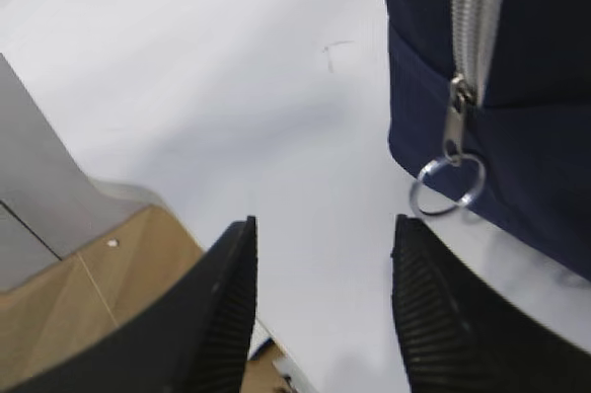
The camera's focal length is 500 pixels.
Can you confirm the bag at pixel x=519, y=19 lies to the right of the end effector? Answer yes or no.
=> yes
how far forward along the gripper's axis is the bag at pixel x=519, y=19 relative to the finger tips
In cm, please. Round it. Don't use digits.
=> two centimetres
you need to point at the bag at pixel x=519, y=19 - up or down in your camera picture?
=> up
